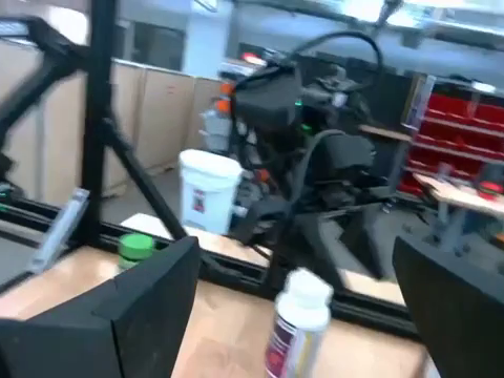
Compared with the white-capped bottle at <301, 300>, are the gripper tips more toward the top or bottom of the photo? top
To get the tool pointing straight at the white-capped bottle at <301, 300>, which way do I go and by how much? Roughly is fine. right 35 millimetres, down 202 millimetres
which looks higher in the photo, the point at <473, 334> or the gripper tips the gripper tips
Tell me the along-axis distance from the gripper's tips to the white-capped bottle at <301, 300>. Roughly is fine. roughly 230 millimetres
